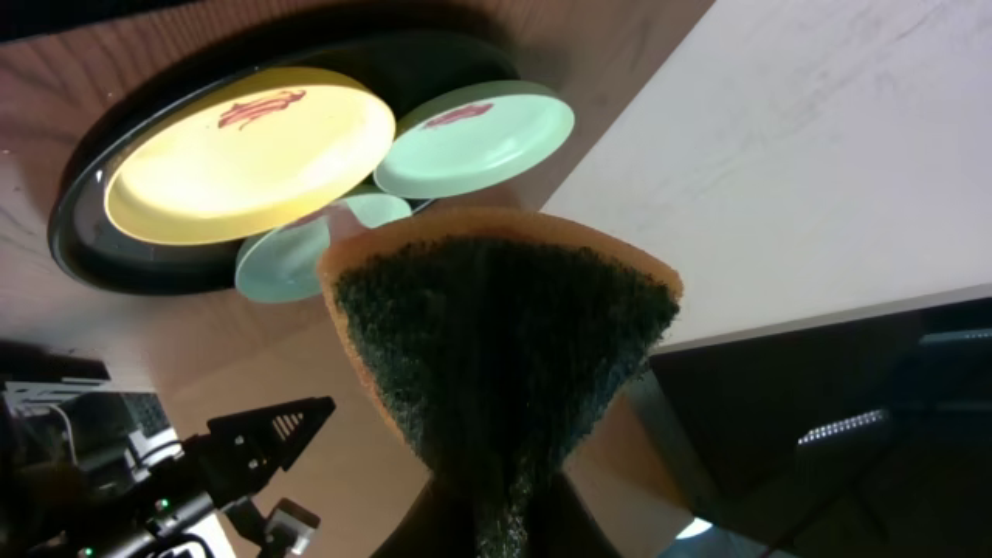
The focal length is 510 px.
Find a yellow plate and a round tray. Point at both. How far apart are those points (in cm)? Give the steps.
Yellow plate: pixel (253, 157), depth ≈ 33.9 cm
Round tray: pixel (414, 64), depth ≈ 33.2 cm
Gap across the image ≈ 12.6 cm
Depth gap = 33.9 − 33.2 = 0.7 cm
Total distance = √(gap across the image² + depth gap²) = √(12.6² + 0.7²) = 12.6 cm
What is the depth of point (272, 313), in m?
0.76
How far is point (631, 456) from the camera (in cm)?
106.0
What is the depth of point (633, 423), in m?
1.07
